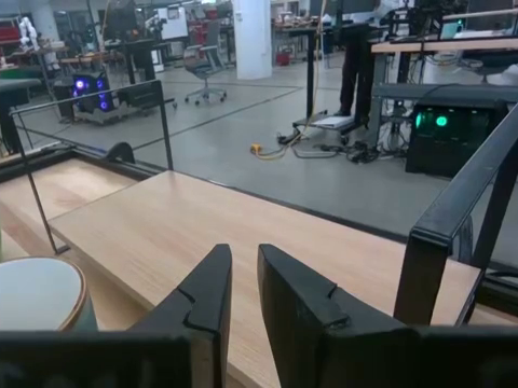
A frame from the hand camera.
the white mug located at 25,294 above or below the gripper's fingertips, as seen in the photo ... Below
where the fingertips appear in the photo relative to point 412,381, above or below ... Above
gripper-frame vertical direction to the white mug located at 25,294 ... Down
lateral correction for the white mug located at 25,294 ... Left
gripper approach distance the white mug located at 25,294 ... 6.3 cm
